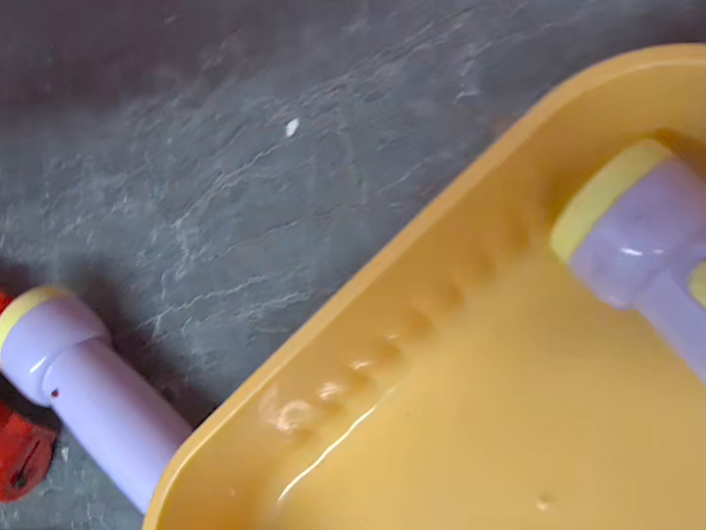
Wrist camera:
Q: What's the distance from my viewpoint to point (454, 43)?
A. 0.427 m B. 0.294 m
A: B.
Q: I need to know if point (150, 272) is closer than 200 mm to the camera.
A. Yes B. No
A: B.
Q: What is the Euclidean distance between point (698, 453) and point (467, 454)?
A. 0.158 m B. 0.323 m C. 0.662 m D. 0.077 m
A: D.
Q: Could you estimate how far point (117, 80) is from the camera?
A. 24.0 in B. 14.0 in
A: B.
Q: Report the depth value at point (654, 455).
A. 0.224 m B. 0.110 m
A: A.
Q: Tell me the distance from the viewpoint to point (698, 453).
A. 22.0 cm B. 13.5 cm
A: A.
